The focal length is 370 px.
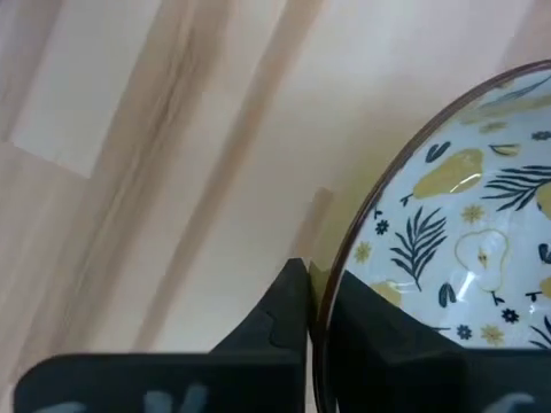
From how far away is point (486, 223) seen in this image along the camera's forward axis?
0.14 metres

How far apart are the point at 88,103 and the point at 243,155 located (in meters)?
0.06

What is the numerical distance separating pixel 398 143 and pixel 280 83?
5.4 centimetres

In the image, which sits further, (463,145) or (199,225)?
(199,225)

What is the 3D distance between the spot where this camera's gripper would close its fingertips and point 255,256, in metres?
0.05

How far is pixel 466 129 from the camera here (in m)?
0.12

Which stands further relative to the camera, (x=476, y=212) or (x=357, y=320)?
(x=476, y=212)

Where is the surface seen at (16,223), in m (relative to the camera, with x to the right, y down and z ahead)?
(-0.105, 0.007, 0.150)

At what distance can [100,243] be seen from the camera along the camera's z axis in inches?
6.00

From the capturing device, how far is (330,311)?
0.08 meters

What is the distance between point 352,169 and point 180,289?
0.09 m

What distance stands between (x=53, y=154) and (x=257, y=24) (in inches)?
3.71

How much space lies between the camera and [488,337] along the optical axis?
0.14 metres

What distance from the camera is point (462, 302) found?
0.14 meters

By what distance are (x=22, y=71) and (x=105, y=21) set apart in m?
0.04

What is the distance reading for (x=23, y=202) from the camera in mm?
149

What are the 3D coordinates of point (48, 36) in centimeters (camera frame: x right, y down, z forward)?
(-8.5, -6.4, 13.9)

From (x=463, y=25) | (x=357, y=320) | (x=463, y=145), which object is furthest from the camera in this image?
(x=463, y=25)

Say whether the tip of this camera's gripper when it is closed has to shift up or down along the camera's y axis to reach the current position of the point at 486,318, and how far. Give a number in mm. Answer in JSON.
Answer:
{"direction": "down", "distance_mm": 25}

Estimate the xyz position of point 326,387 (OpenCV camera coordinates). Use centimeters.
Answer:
(1.2, 4.1, 8.4)

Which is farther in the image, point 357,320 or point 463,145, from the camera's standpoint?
point 463,145

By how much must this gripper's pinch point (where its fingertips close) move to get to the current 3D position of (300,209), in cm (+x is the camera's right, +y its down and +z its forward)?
(-0.1, -1.8, 4.5)

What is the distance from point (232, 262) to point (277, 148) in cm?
5.0

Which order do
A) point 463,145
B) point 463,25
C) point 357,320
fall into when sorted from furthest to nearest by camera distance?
point 463,25, point 463,145, point 357,320

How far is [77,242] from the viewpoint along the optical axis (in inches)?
5.98

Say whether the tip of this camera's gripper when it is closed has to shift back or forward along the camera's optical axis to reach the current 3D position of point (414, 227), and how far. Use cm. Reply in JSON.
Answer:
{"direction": "forward", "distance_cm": 2.4}

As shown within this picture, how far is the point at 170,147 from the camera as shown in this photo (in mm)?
148
